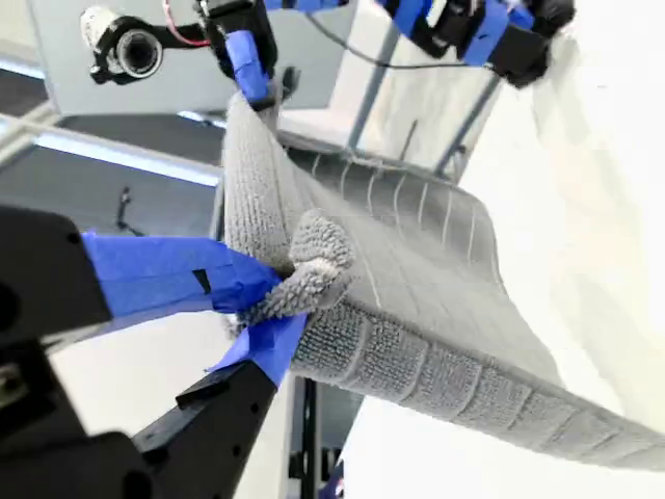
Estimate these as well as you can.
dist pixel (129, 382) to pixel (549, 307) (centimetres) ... 71.1
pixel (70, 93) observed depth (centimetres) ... 105.8
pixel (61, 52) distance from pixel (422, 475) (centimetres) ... 104.7
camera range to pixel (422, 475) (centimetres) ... 55.5
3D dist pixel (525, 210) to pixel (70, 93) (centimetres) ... 102.6
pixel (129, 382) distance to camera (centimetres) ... 82.8
